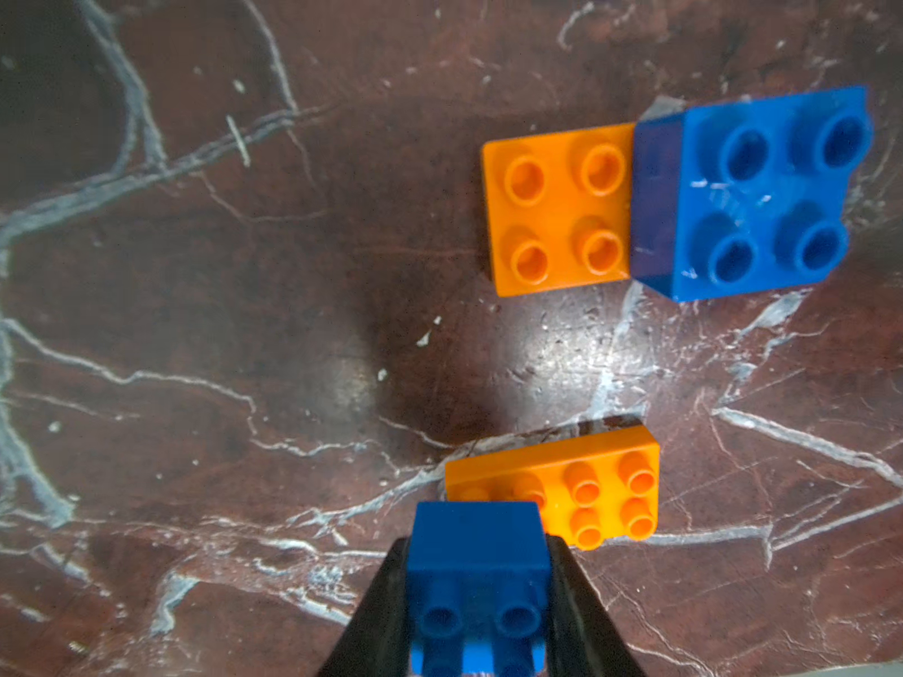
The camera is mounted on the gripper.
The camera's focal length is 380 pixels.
(1) With respect to the TCP, which is closer, the orange oblong brick near (586, 487) or the small blue lego brick near (477, 586)?
Solution: the small blue lego brick
